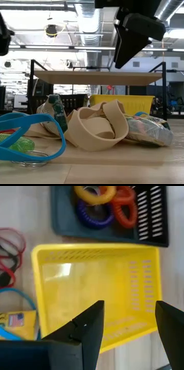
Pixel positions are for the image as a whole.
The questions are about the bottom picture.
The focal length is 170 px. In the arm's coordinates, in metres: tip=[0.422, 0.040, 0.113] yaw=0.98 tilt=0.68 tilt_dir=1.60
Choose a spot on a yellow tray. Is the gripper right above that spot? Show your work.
Yellow tray: at (99, 294)
Going straight down, the gripper lands at: (69, 294)
Offset right in the image ≈ 0.044 m
Offset up in the image ≈ -0.002 m
Image right, in the arm's axes = (cos(yaw), sin(yaw)) = (cos(0.98), sin(0.98)) = (0.557, 0.830)
Image up, in the arm's axes = (-sin(yaw), cos(yaw)) = (-0.830, 0.557)
Move = offset right × image right + offset up × image up = 0.044 × (0.557, 0.830) + (-0.002) × (-0.830, 0.557) = (0.026, 0.035) m
Target = tip + move = (0.422, 0.040) + (0.026, 0.035) = (0.448, 0.075) m
Distance to move = √(0.026² + 0.035²) = 0.044 m
Lined up (within 0.02 m)? 0.044 ≥ 0.02, so no
